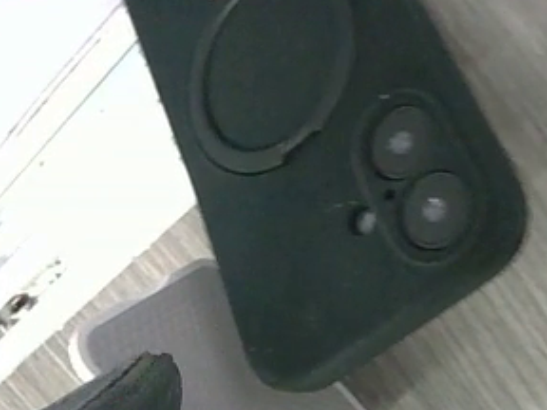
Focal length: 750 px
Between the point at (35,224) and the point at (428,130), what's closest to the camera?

Comparing how far the point at (35,224) and the point at (428,130) are from the camera, the nearer is the point at (428,130).

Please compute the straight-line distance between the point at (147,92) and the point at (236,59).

As the crow flies, the point at (147,92) to the point at (236,59) is 0.071 metres.

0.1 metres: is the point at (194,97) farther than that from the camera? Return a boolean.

true

